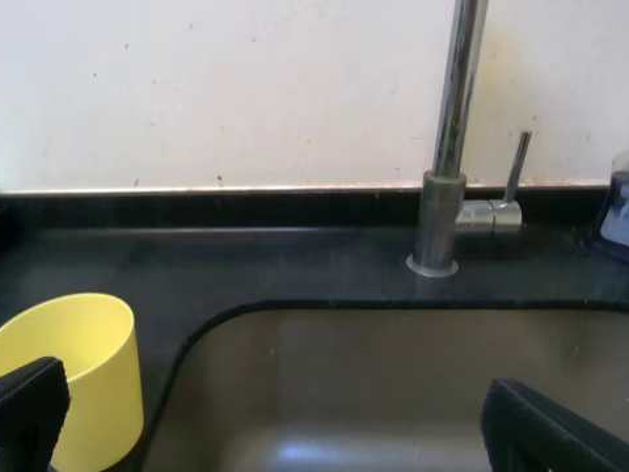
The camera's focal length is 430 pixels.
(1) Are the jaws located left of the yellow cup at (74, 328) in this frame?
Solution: No.
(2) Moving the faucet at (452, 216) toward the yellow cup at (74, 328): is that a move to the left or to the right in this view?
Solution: Left.
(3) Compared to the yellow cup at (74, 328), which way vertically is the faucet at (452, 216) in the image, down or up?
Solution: Up.
